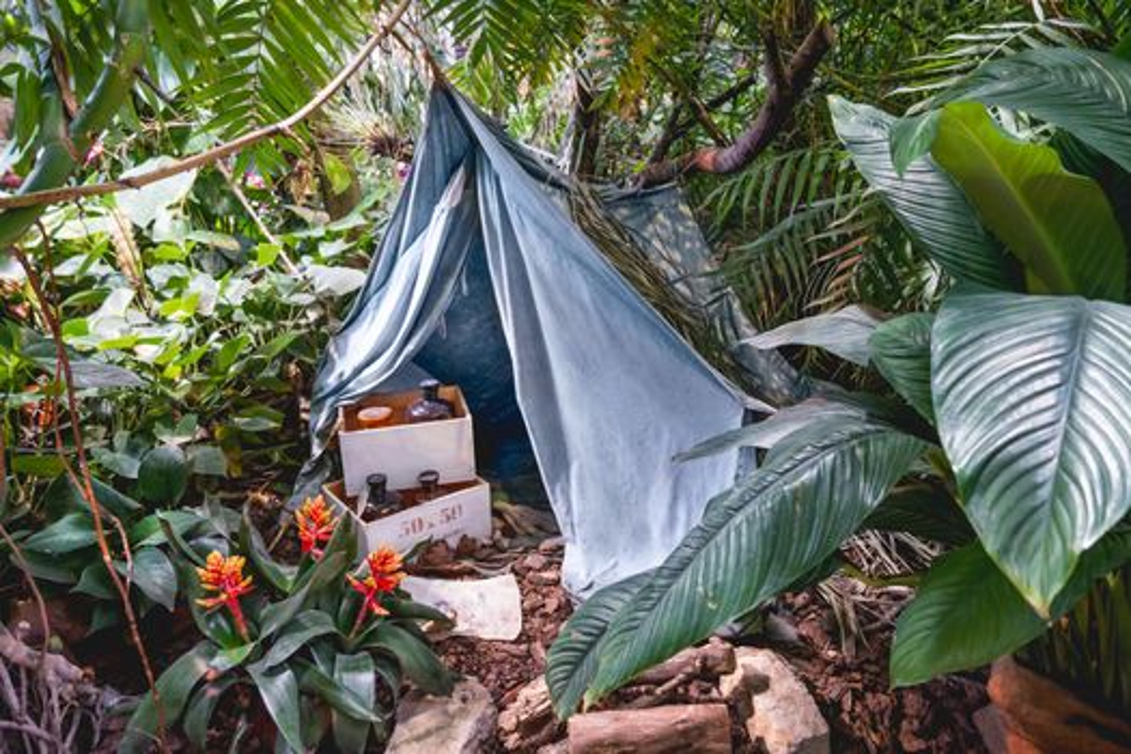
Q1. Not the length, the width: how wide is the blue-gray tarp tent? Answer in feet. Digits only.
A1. 4.0

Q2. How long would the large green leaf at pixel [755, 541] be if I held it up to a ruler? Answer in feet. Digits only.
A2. 2.2

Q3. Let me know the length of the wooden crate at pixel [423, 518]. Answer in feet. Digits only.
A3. 1.4

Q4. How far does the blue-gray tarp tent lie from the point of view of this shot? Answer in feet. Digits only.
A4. 10.1

